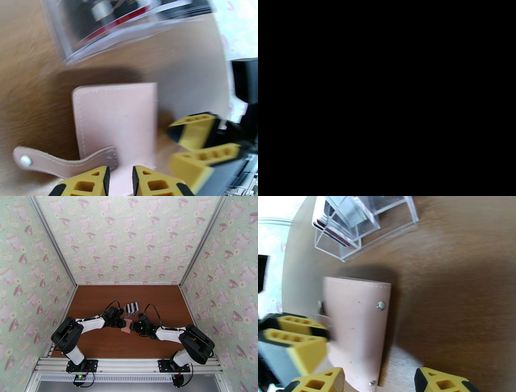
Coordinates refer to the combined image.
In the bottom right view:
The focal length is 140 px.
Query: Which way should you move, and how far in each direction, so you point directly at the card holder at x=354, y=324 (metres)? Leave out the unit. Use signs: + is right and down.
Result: (-0.026, -0.020)
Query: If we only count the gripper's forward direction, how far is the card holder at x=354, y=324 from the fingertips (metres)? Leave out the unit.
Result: 0.029
